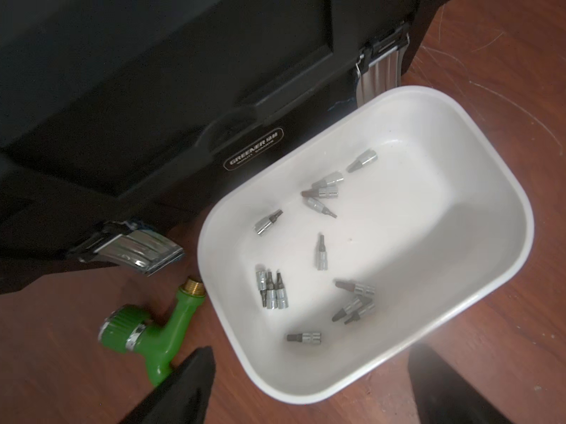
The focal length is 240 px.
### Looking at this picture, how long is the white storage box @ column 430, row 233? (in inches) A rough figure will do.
10 inches.

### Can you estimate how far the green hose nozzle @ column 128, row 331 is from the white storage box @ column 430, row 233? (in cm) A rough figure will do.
31 centimetres.

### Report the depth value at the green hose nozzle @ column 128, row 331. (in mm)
232 millimetres.

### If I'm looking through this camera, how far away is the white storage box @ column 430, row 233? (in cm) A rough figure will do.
24 centimetres.

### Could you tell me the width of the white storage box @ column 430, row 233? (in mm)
167 millimetres.

